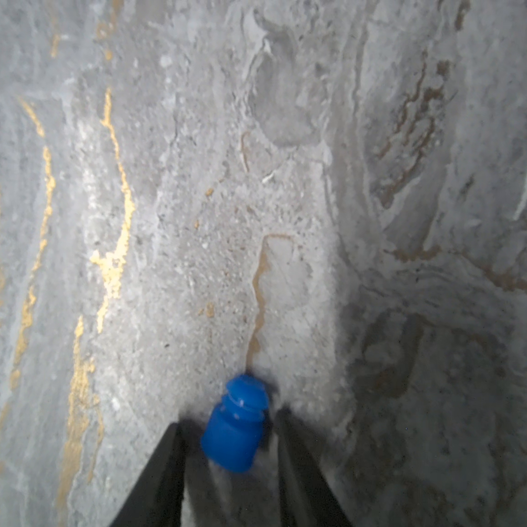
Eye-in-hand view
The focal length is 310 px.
Looking at the picture, what's the actual width of the blue stopper at (234, 429)? [millimeters] 15 mm
